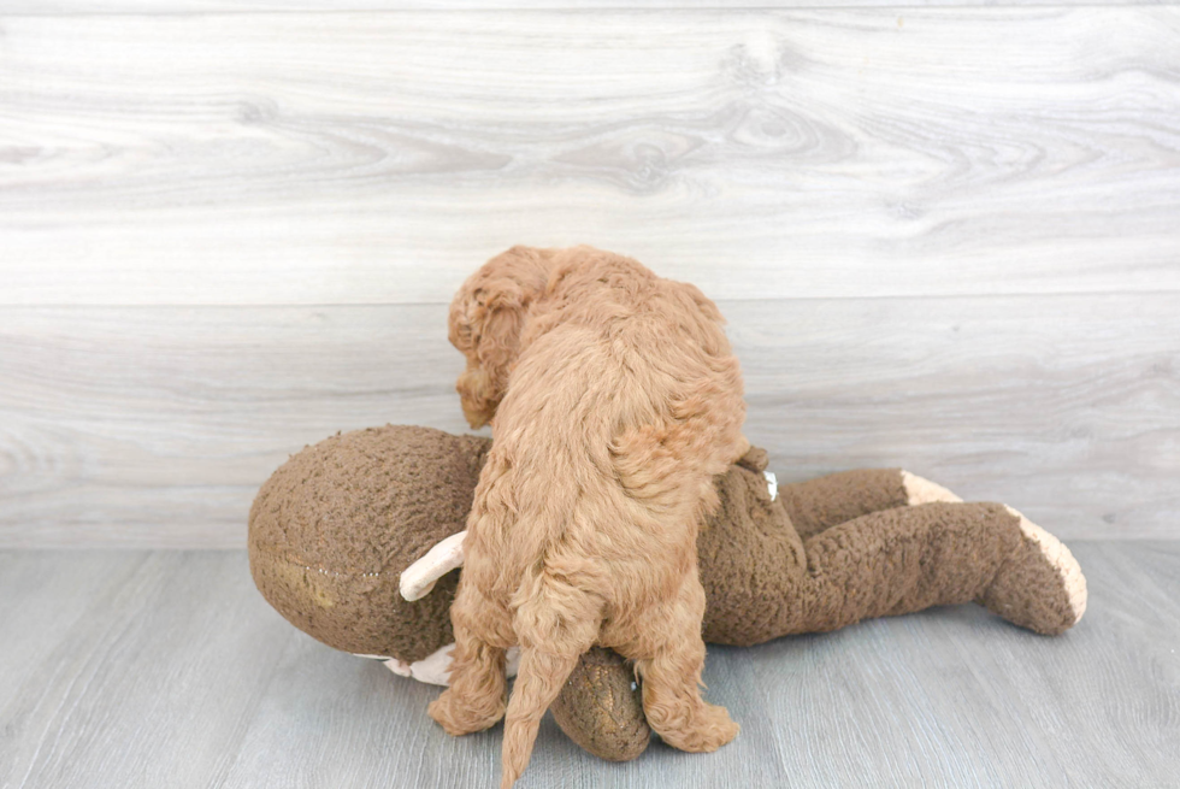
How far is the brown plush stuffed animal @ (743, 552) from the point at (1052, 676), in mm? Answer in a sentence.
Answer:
Measured point to point, the brown plush stuffed animal @ (743, 552) and the point at (1052, 676) are 233 mm apart.
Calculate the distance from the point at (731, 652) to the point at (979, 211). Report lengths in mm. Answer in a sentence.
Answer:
distance from the point at (731, 652) to the point at (979, 211) is roughly 388 mm
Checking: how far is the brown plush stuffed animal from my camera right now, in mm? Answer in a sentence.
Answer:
Looking through the camera, the brown plush stuffed animal is about 720 mm away.
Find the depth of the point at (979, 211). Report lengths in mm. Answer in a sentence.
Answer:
Seen from the camera, the point at (979, 211) lies at a depth of 841 mm.
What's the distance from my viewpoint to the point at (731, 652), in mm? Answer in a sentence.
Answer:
From where the picture was taken, the point at (731, 652) is about 778 mm away.
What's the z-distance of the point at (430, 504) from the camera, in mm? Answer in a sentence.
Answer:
The distance from the camera to the point at (430, 504) comes out to 691 mm.
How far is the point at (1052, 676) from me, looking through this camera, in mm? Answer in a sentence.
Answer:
The range from the camera to the point at (1052, 676) is 743 mm.
